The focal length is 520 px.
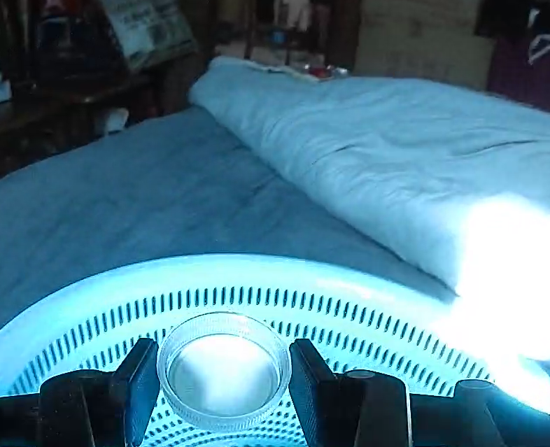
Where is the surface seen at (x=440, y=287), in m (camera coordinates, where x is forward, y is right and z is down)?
(0.613, 0.203, 0.078)

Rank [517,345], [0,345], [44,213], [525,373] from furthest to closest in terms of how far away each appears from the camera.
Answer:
[44,213] > [517,345] > [525,373] > [0,345]

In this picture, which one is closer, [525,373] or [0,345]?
[0,345]

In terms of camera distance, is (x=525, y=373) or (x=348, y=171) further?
(x=348, y=171)

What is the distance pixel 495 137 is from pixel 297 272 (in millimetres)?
572

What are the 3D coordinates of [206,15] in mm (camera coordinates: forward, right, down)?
(2397, -319, -1019)

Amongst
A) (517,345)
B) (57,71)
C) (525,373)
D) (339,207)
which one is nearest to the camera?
(525,373)

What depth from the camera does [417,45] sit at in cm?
157.5

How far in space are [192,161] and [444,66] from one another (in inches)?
41.21

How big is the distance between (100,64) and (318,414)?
194.8 centimetres

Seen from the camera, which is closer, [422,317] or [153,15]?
[422,317]

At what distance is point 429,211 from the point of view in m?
0.602

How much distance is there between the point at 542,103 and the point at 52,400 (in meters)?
1.644

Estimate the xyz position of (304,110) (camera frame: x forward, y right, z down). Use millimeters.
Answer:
(926, 54, -203)

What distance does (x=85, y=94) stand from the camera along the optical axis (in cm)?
158.6

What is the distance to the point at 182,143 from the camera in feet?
3.065

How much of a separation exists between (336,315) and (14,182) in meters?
0.517

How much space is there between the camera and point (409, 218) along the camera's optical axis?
2.034ft

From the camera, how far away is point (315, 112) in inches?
35.91

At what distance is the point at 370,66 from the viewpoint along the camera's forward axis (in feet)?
5.393

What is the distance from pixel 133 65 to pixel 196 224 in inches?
55.19

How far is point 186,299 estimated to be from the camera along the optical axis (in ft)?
1.237

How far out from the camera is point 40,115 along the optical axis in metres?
1.369
